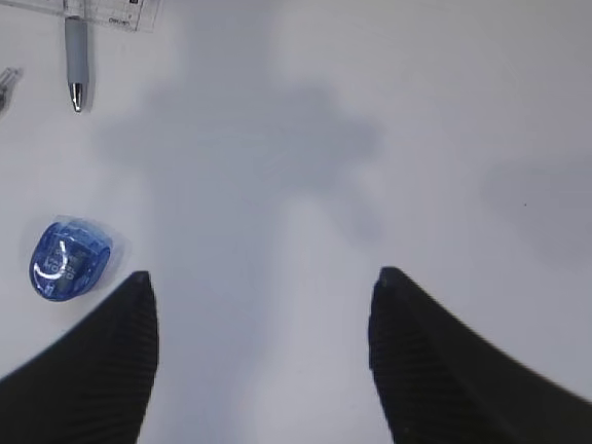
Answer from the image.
> Check whether the blue pencil sharpener measures more than 0.62 inches from side to side. True or false?
true
